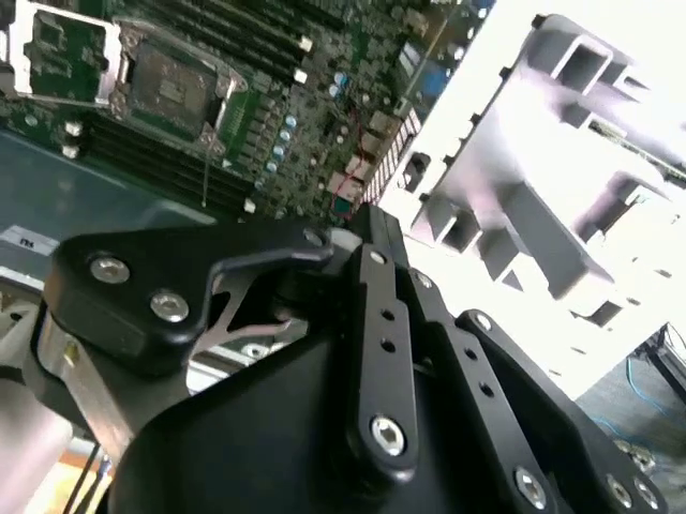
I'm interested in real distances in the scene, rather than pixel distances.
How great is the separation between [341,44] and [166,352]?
0.290 m

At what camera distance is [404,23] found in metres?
0.296

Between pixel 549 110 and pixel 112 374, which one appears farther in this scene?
pixel 549 110

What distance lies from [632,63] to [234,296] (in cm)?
36.3

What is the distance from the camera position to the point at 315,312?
111 millimetres

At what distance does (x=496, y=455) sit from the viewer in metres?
0.067

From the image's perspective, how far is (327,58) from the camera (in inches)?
12.15

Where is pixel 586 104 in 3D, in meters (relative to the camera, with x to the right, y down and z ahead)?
(0.194, -0.119, 0.333)

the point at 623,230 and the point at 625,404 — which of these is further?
the point at 625,404

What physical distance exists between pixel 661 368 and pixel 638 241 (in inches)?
37.69

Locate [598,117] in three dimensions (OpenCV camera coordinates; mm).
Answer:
(194, -104, 317)

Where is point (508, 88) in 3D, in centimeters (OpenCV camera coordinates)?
(13.1, -13.0, 33.0)

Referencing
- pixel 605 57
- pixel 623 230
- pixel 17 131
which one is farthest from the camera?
pixel 623 230

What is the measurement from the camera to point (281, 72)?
12.38 inches

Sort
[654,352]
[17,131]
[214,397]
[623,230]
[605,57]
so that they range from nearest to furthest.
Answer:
[214,397]
[605,57]
[17,131]
[623,230]
[654,352]

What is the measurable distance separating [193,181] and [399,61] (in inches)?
7.60

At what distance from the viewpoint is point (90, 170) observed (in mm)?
357

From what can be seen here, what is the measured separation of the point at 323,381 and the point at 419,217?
1.090 feet

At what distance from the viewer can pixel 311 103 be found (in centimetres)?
32.6

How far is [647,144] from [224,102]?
344mm

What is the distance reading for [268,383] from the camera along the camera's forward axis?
0.070 metres

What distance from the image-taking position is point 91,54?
314mm

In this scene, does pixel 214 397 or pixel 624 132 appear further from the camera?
pixel 624 132
